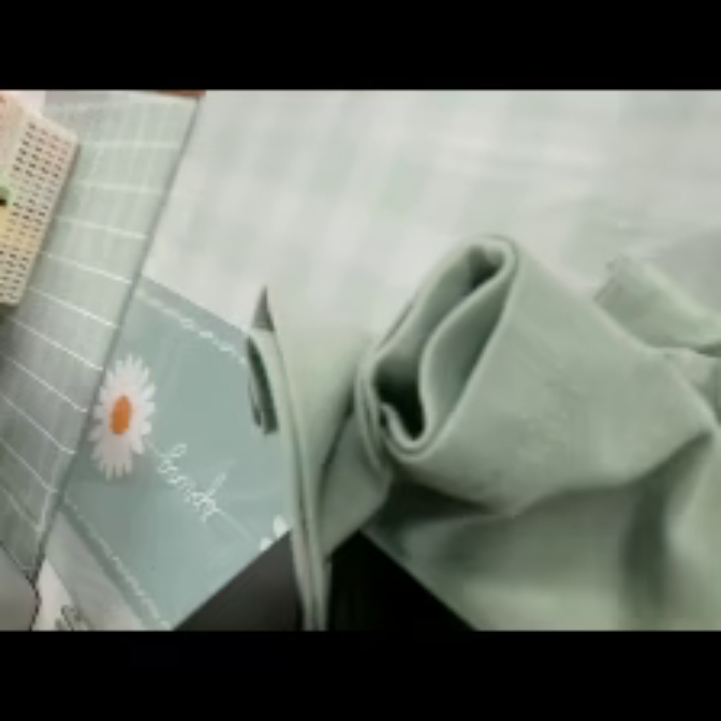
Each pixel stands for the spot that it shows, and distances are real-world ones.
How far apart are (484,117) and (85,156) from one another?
59.9cm

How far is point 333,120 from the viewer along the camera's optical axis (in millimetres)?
569

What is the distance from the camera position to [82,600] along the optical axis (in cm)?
74.9

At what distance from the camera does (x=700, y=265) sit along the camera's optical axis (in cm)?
34.4

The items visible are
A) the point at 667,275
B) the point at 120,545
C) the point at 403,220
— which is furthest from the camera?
the point at 120,545

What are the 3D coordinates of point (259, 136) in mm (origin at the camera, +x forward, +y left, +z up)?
(639, 47, 229)

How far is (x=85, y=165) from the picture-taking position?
0.896 m

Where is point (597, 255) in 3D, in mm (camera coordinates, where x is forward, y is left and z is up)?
(383, -147, 75)

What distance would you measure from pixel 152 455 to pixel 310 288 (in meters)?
0.238

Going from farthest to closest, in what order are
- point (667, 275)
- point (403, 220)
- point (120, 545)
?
point (120, 545), point (403, 220), point (667, 275)

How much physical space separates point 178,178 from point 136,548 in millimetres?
360

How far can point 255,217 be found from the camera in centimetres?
62.1

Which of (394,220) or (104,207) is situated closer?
(394,220)

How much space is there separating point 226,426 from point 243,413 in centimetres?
2.2

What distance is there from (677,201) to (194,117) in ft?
1.648

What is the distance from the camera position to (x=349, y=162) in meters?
0.545

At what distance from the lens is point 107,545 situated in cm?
72.3

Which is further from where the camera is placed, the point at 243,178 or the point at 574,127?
the point at 243,178

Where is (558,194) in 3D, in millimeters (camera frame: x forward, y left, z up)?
(408, -136, 114)

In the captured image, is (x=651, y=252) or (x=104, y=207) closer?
(x=651, y=252)

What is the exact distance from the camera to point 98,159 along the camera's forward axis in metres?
0.870

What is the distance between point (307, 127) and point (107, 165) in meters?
0.347

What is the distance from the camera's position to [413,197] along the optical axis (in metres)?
0.491
